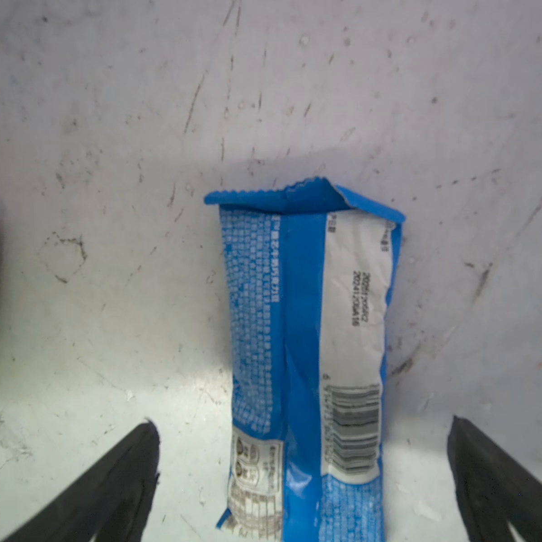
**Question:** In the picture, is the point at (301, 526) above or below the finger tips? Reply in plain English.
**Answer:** The point at (301, 526) appears below the finger tips in the picture.

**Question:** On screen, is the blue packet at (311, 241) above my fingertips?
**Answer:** Yes.

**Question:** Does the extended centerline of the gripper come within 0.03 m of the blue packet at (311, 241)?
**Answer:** No.

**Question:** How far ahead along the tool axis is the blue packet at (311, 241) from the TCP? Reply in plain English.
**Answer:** The blue packet at (311, 241) lies ahead of the gripper tips, along the gripper axis, by 0.024 m.

